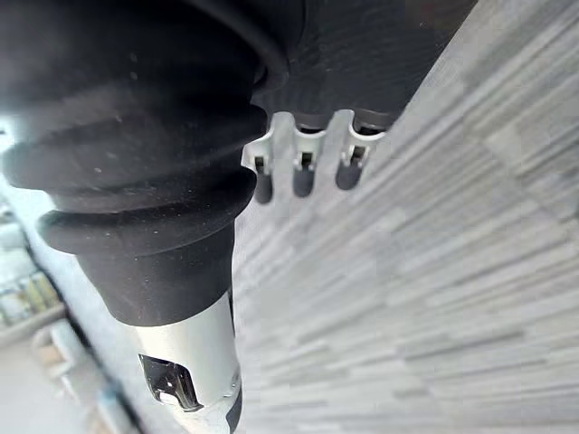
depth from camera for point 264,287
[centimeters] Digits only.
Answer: 108.5
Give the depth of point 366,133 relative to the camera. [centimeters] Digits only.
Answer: 14.4
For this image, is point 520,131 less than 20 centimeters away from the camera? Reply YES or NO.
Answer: NO
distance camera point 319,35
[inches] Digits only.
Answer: 2.7
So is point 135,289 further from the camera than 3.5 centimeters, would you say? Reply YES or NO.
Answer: YES
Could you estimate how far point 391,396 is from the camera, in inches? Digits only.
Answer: 34.5
